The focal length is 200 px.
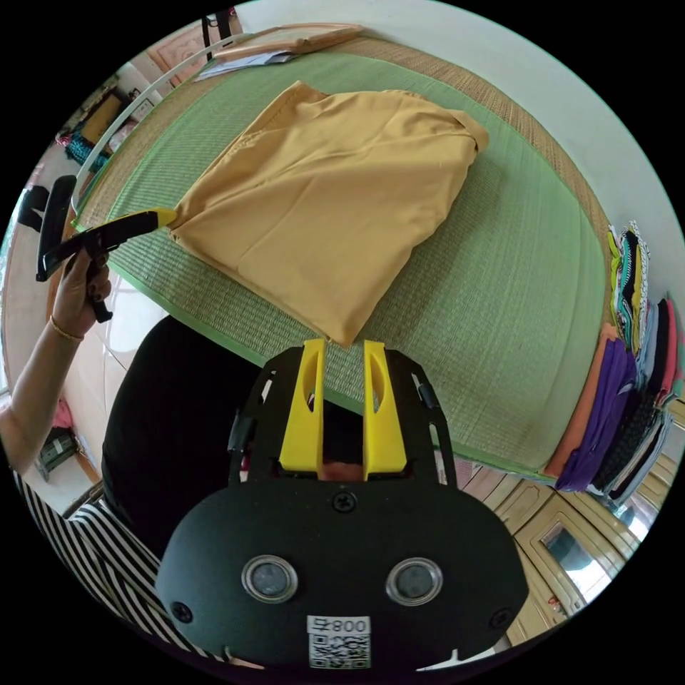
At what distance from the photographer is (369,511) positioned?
42 millimetres

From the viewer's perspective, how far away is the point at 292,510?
42mm

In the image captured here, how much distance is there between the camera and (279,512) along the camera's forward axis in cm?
4.1
